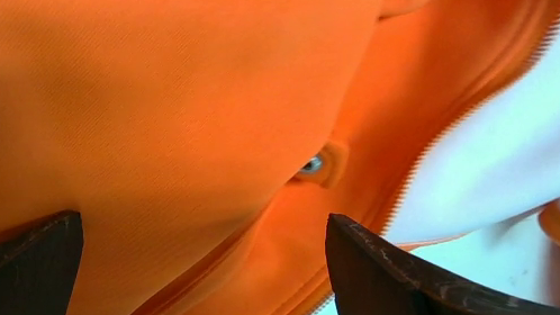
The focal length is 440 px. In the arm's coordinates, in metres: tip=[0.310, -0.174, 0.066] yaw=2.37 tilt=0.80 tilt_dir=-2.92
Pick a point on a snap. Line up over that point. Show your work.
Snap: pixel (313, 165)
Going straight down, the gripper lands at: (192, 217)
Gap right in the image ≈ 0.062 m
Gap up in the image ≈ 0.010 m
Image right, in the arm's axes = (cos(yaw), sin(yaw)) = (cos(2.37), sin(2.37)) = (-0.717, 0.697)
Image up, in the arm's axes = (-sin(yaw), cos(yaw)) = (-0.697, -0.717)
Move = gap right × image right + gap up × image up = 0.062 × (-0.717, 0.697) + 0.010 × (-0.697, -0.717) = (-0.051, 0.036) m
Goal = tip + move = (0.310, -0.174) + (-0.051, 0.036) = (0.259, -0.138) m
Length of the move = √((-0.051)² + 0.036²) = 0.062 m
Already lined up (within 0.02 m)? 0.062 ≥ 0.02, so no
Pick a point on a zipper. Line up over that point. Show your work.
Zipper: pixel (469, 109)
Going straight down, the gripper lands at: (192, 217)
Gap right in the image ≈ 0.130 m
Gap up in the image ≈ 0.033 m
Image right, in the arm's axes = (cos(yaw), sin(yaw)) = (cos(2.37), sin(2.37)) = (-0.717, 0.697)
Image up, in the arm's axes = (-sin(yaw), cos(yaw)) = (-0.697, -0.717)
Move = gap right × image right + gap up × image up = 0.130 × (-0.717, 0.697) + 0.033 × (-0.697, -0.717) = (-0.116, 0.067) m
Goal = tip + move = (0.310, -0.174) + (-0.116, 0.067) = (0.194, -0.107) m
Length of the move = √((-0.116)² + 0.067²) = 0.134 m
Already lined up (within 0.02 m)? 0.134 ≥ 0.02, so no
